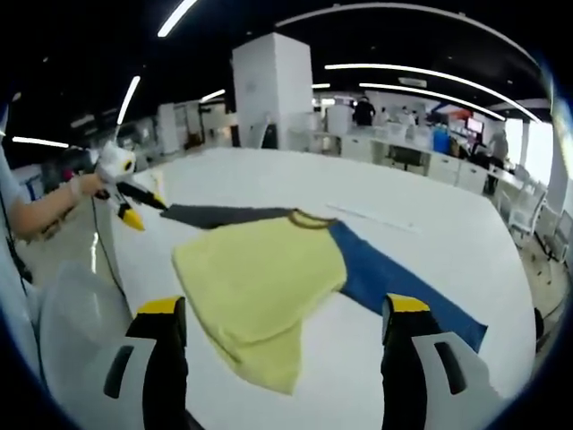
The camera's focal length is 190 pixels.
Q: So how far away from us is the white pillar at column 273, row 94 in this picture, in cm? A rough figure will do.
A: 249cm
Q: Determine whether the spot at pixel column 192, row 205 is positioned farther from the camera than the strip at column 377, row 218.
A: yes
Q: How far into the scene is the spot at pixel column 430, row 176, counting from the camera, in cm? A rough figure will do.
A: 168cm
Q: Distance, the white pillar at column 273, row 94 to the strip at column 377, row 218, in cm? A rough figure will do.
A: 277cm
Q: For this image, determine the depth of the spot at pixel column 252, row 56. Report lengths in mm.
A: 2292mm
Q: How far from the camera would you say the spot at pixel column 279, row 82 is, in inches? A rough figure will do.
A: 94in
